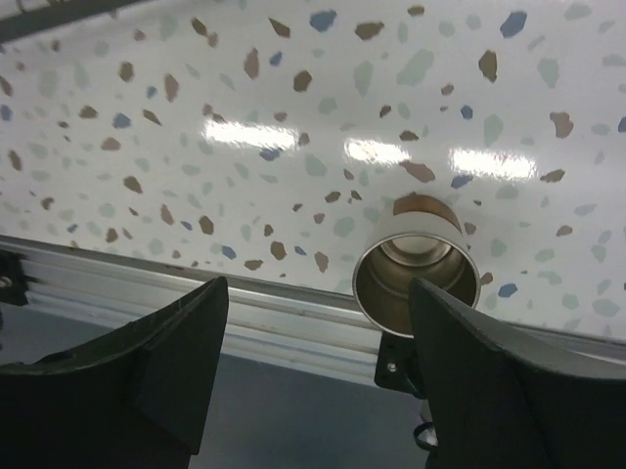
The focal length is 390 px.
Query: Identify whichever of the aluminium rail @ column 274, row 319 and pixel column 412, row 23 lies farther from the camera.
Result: The aluminium rail @ column 274, row 319.
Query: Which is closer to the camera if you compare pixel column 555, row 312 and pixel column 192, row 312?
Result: Pixel column 192, row 312.
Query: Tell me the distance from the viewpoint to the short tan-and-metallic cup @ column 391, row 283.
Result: 296 mm.
